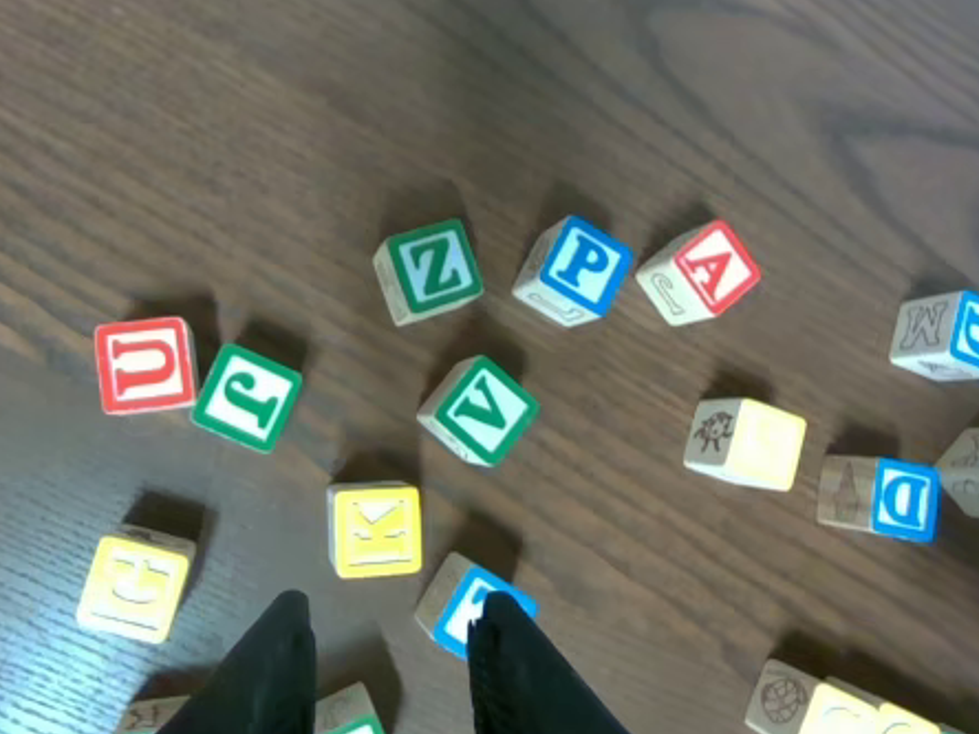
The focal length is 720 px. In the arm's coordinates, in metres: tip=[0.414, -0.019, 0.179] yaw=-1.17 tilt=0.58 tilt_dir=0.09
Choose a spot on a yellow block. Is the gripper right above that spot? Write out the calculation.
Yellow block: at (373, 512)
Where the gripper would land: (288, 507)
Error right in the picture ≈ 0.027 m
Error up in the picture ≈ 0.000 m
Picture right, in the arm's axes = (cos(yaw), sin(yaw)) = (cos(-1.17), sin(-1.17)) = (0.390, -0.921)
Picture up, in the arm's axes = (-sin(yaw), cos(yaw)) = (0.921, 0.390)
Move = error right × picture right + error up × picture up = 0.027 × (0.390, -0.921) + 0.000 × (0.921, 0.390) = (0.011, -0.025) m
New position = tip + move = (0.414, -0.019) + (0.011, -0.025) = (0.425, -0.044) m
Distance to move = √(0.011² + (-0.025)²) = 0.027 m
Lined up (within 0.02 m)? 0.027 ≥ 0.02, so no
